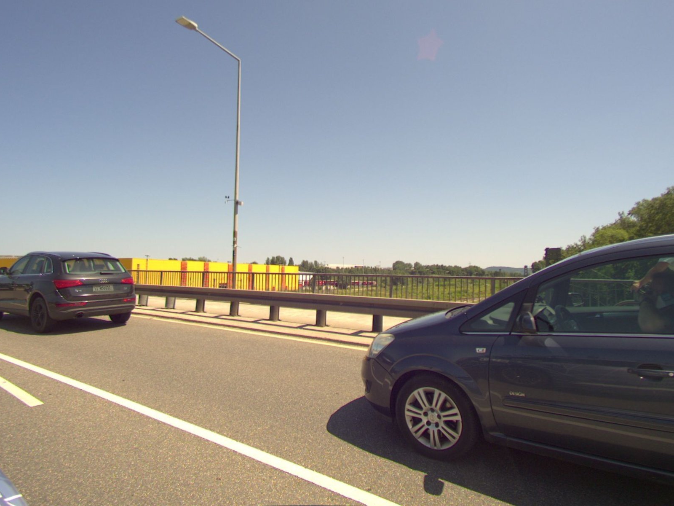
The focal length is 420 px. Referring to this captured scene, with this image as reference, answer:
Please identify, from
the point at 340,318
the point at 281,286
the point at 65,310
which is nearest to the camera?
the point at 65,310

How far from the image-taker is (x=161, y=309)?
11.8 meters

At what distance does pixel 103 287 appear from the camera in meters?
7.92

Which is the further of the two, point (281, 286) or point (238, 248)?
point (238, 248)

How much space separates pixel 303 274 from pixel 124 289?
524 centimetres

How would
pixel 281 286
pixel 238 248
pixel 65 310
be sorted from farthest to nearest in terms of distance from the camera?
pixel 238 248, pixel 281 286, pixel 65 310

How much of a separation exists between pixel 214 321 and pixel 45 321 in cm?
345

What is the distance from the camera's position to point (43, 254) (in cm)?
867

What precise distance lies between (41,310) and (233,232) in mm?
7040

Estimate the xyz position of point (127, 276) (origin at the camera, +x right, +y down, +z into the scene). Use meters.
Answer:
(-4.26, 0.46, 8.32)

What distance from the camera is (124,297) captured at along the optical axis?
821 cm

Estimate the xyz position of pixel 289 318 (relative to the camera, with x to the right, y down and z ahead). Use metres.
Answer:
(-1.12, 1.51, 9.89)

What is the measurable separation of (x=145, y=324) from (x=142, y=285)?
4.20ft

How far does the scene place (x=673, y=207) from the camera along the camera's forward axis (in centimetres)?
6479

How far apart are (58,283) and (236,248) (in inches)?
276

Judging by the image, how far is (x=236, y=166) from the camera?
1456 cm

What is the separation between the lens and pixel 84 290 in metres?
7.62

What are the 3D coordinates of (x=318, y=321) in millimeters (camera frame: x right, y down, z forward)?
(-426, 1493, 9497)

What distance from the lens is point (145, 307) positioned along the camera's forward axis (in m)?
8.59

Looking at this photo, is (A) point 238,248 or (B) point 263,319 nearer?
(B) point 263,319

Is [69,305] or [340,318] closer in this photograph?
[69,305]

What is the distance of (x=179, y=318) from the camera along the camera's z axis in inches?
396

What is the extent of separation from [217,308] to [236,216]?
3533mm
